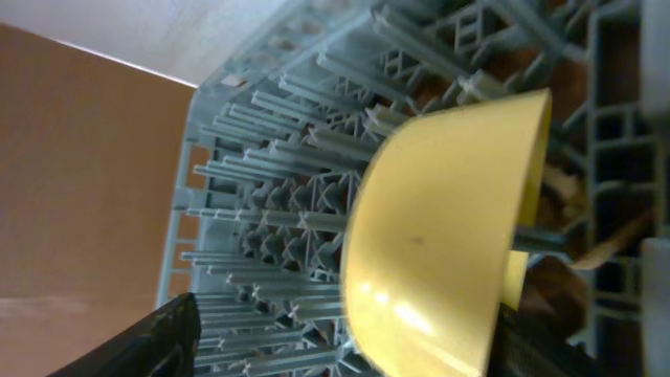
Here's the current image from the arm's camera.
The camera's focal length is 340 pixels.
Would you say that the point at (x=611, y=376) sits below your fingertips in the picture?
Yes.
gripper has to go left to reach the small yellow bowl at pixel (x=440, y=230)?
No.
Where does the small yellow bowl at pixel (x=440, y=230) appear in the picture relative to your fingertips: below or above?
Above.
